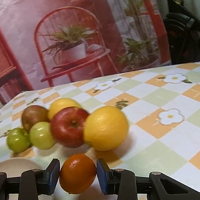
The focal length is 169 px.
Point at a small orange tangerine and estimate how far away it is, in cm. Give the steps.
Pixel: (78, 173)
Opposite edges: (66, 191), (88, 156)
Size in the image = sqrt((88 - 66)^2 + (191 - 156)^2) = 41 px
Real size ≈ 3.5 cm
Distance from the camera = focal length * real size / size in the image = 169 * 3.5 / 41 = 14.4 cm
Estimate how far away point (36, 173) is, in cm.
10.0
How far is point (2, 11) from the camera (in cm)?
70.0
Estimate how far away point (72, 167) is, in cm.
13.3
